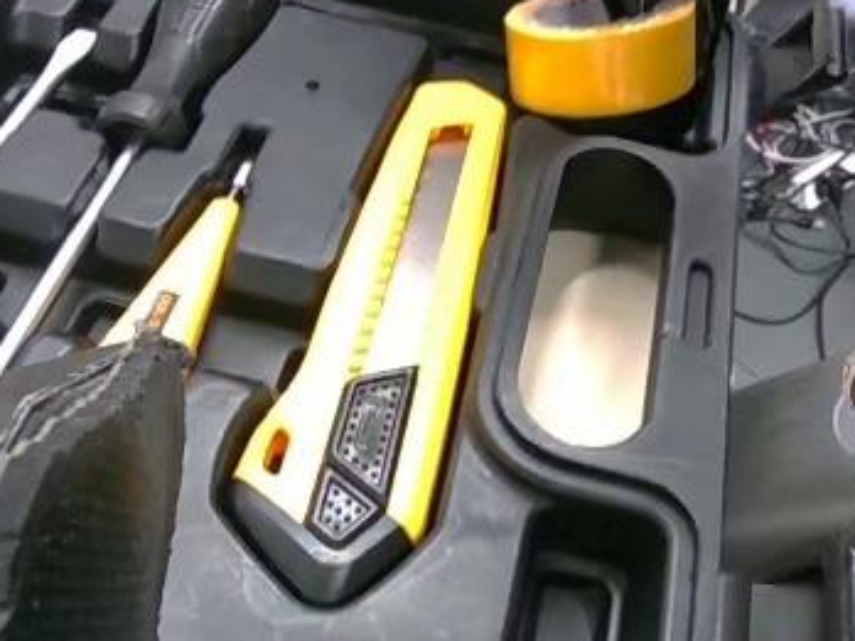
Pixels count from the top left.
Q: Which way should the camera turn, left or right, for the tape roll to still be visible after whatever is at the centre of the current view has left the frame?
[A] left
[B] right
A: B
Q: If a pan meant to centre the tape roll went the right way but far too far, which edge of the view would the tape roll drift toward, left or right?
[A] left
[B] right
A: A
